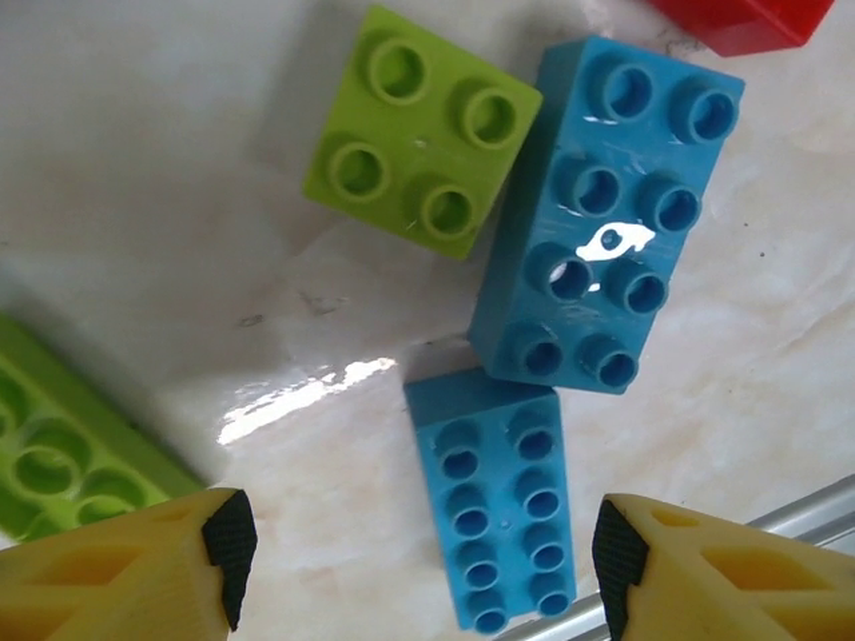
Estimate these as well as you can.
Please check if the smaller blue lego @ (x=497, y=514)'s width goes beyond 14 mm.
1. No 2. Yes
2
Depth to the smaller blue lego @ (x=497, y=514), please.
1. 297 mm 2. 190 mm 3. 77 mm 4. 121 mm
4
